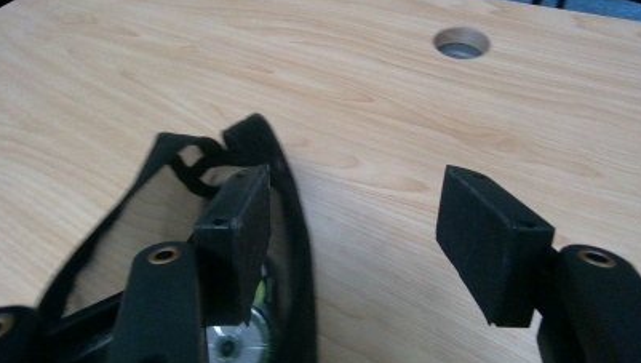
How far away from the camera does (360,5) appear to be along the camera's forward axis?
14.44 inches

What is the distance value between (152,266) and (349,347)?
0.14 meters

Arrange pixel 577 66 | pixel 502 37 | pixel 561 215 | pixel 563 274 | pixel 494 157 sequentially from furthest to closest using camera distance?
pixel 502 37, pixel 577 66, pixel 494 157, pixel 561 215, pixel 563 274

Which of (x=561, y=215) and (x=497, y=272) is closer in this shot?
(x=497, y=272)

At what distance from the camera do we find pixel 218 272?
0.236 feet

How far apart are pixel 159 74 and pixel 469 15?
30.7 centimetres

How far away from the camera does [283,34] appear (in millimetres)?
349

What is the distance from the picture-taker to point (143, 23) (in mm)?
390

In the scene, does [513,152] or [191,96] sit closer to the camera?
[513,152]

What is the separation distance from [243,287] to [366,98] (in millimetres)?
234

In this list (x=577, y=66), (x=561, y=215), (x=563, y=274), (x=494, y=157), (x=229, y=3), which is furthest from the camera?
(x=229, y=3)

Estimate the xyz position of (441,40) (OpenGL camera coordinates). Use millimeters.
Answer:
(116, 135, -330)

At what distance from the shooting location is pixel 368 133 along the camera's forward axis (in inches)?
10.33

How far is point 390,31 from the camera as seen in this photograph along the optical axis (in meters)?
0.34

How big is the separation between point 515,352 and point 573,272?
0.14 m

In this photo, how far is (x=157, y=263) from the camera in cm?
6.5

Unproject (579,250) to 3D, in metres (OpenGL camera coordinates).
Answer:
(0.051, -0.014, -0.068)

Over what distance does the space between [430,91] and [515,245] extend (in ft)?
0.77

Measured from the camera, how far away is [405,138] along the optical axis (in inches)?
10.09

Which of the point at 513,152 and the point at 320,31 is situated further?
the point at 320,31

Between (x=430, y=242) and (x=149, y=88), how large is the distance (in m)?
0.28

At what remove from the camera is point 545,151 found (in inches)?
9.37

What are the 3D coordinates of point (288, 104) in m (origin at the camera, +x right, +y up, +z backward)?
(-0.027, 0.064, -0.289)
